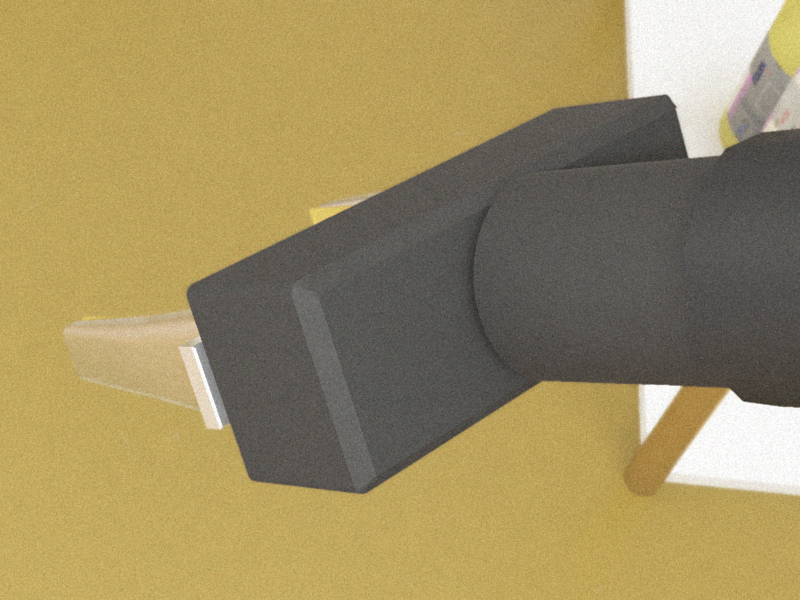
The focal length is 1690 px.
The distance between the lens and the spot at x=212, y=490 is 0.773 m.
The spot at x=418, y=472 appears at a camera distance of 0.794 m.
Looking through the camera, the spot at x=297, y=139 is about 0.876 m away.
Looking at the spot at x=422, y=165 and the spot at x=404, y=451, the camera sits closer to the spot at x=404, y=451.
